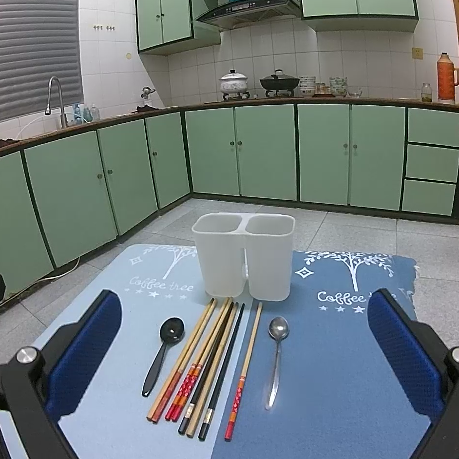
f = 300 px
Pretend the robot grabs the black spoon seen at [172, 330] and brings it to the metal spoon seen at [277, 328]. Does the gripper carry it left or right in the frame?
right

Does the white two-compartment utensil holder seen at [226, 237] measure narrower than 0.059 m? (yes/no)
no

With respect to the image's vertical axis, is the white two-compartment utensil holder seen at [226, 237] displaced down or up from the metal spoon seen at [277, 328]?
up

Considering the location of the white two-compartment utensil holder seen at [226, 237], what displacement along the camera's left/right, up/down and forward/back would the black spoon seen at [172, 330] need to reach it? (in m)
right by 0.077; up by 0.132; forward by 0.035

